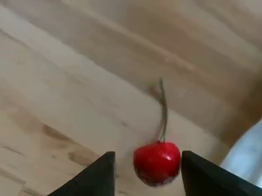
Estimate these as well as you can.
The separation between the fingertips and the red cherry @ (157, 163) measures 5 millimetres.
